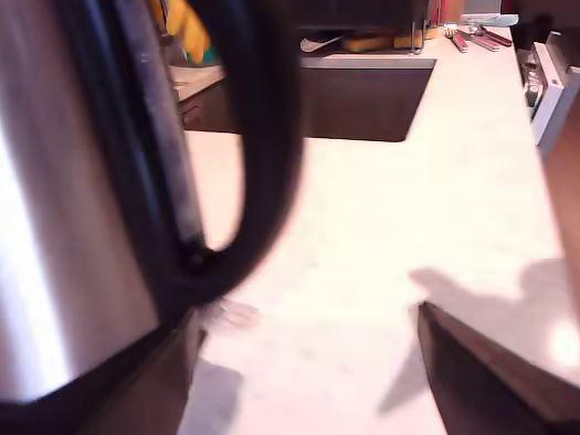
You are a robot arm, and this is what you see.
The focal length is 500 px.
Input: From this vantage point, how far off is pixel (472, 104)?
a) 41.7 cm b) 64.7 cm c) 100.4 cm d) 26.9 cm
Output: b
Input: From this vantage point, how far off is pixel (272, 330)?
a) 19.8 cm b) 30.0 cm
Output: b
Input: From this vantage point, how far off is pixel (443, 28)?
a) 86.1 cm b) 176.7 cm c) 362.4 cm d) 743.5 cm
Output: a
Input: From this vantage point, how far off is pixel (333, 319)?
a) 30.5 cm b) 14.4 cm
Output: a
